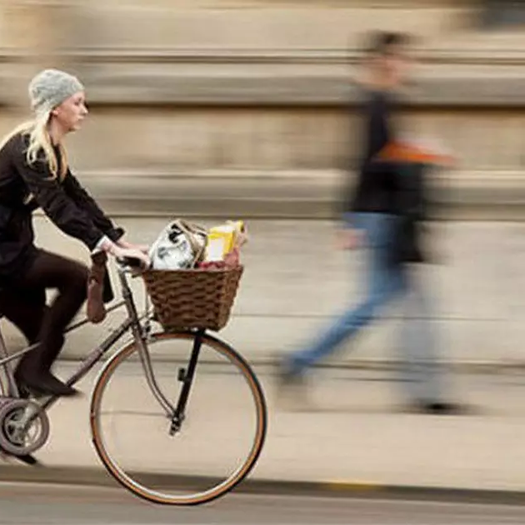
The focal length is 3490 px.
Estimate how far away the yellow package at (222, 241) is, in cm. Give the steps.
Edges: (206, 239), (245, 239)
Physical size ≈ 13.6 cm
Apparent size = 245 − 206 = 39 px
Distance from the camera = focal length × physical size ÷ apparent size = 3490 × 13.6 ÷ 39 = 1217.0 cm
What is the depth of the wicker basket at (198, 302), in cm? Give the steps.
Edges: (141, 275), (243, 270)
Physical size ≈ 35.4 cm
Apparent size = √((243 − 141)² + (275 − 270)²) = 102 px
Distance from the camera = focal length × physical size ÷ apparent size = 3490 × 35.4 ÷ 102 = 1211.2 cm
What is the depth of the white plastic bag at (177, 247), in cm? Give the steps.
Edges: (150, 246), (206, 246)
Physical size ≈ 19.4 cm
Apparent size = 206 − 150 = 56 px
Distance from the camera = focal length × physical size ÷ apparent size = 3490 × 19.4 ÷ 56 = 1209.0 cm
